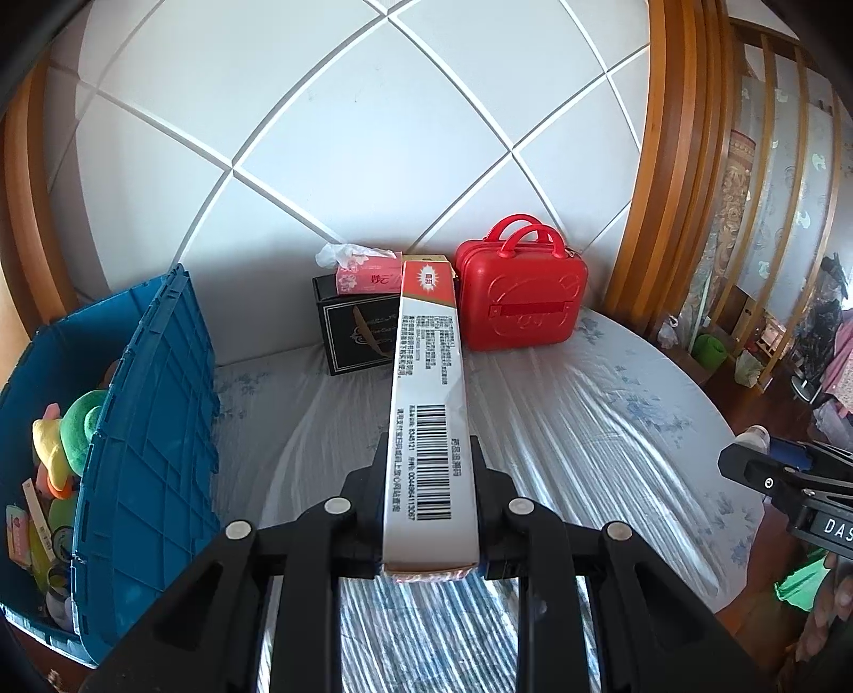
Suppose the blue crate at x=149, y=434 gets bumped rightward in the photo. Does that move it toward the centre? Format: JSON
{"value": "yes"}
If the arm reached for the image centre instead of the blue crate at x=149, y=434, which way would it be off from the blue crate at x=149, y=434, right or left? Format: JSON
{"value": "right"}
